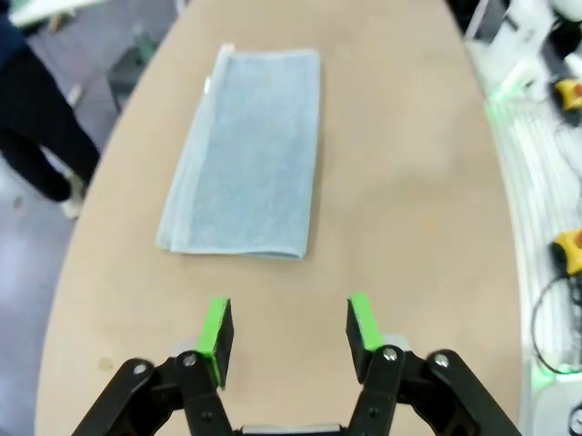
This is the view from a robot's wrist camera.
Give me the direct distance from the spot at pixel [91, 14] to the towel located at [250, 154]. roughly 312.3 cm
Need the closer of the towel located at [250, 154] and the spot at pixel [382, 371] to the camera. the spot at pixel [382, 371]
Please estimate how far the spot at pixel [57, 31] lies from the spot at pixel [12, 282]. roughly 242.1 cm
